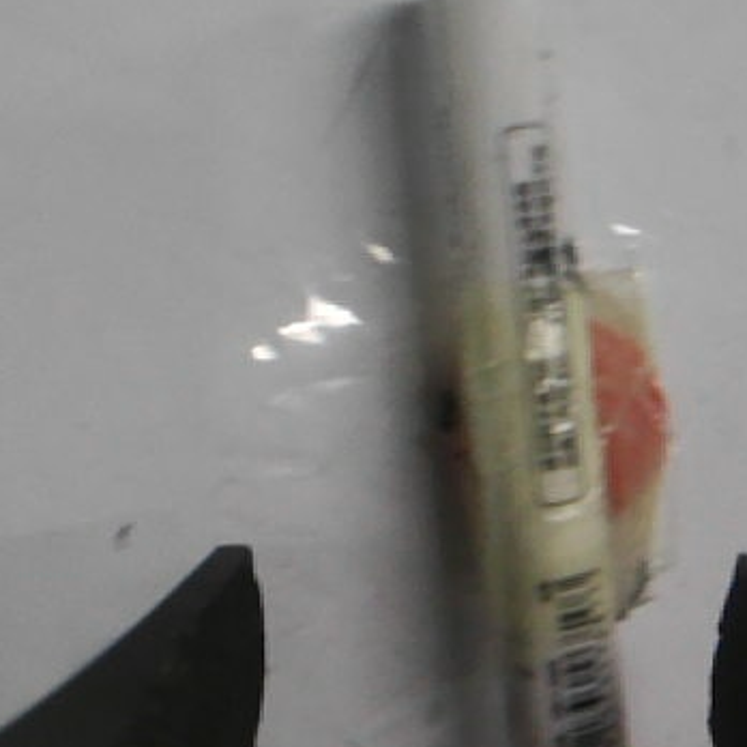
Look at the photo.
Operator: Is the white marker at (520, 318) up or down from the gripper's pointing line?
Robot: up
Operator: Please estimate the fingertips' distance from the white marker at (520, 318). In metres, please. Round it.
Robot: 0.04
